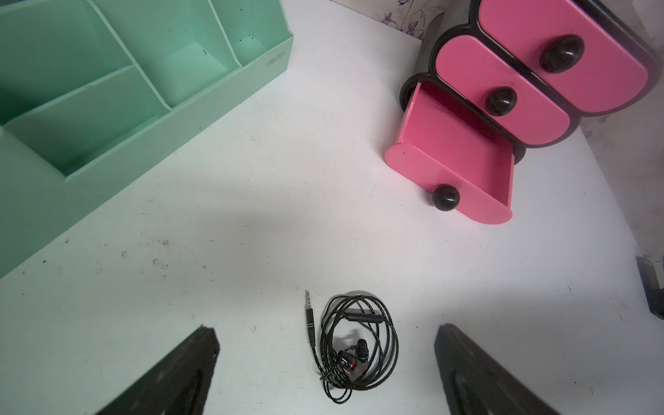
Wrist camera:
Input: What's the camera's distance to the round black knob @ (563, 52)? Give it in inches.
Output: 8
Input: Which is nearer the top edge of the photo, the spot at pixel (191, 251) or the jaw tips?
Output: the spot at pixel (191, 251)
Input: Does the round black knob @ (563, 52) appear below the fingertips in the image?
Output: no
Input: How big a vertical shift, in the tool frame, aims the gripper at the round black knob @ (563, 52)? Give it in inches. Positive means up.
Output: 4
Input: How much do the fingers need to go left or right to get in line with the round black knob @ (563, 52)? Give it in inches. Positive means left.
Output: -8
